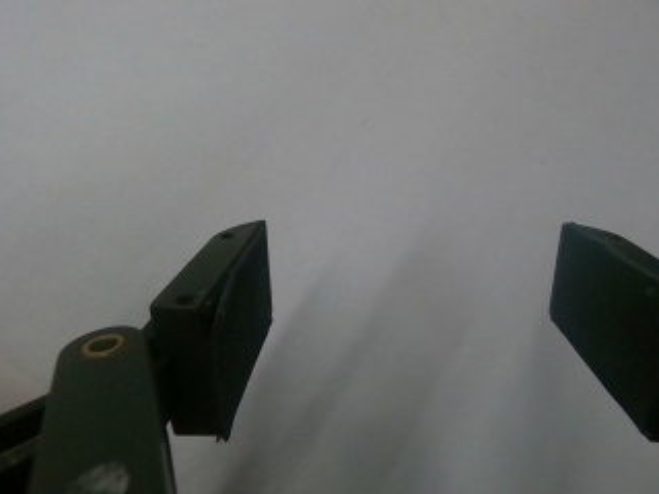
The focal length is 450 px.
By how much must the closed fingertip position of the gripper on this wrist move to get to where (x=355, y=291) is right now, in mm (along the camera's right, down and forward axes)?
(-11, 11, 24)

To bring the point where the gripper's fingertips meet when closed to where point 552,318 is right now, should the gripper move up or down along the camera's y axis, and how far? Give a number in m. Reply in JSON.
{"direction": "down", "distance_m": 0.018}

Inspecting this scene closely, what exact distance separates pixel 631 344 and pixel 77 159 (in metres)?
0.161

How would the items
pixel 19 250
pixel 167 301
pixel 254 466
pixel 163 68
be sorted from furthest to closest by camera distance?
pixel 163 68 > pixel 19 250 > pixel 254 466 > pixel 167 301

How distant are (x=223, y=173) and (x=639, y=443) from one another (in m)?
0.148

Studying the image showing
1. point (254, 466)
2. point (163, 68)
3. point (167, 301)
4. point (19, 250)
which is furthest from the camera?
point (163, 68)

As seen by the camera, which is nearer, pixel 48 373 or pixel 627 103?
pixel 48 373

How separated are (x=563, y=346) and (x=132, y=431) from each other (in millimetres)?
119

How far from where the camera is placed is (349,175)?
152 mm

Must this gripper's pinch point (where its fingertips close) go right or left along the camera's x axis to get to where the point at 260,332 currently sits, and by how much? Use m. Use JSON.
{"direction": "left", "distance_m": 0.033}

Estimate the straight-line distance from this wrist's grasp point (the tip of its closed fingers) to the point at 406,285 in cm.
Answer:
2.7

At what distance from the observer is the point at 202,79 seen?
16.8 centimetres

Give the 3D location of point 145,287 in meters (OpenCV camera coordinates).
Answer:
(-0.052, 0.011, 0.133)

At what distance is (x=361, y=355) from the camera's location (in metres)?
0.126

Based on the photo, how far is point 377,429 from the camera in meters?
0.118

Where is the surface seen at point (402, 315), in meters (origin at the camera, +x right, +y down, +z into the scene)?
(0.022, 0.020, 0.131)

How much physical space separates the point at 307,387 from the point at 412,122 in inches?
3.98

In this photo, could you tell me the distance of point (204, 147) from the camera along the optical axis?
155 millimetres

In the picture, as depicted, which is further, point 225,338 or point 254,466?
point 254,466

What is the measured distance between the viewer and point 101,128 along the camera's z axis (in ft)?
0.513

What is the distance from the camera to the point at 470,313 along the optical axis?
13.2 cm

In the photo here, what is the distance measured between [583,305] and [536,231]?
0.063m

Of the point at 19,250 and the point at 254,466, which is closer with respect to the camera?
the point at 254,466

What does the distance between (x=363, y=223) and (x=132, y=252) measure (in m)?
0.070

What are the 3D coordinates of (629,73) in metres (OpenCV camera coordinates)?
(0.131, -0.076, 0.183)

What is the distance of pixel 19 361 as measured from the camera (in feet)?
0.404

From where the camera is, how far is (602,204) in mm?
152
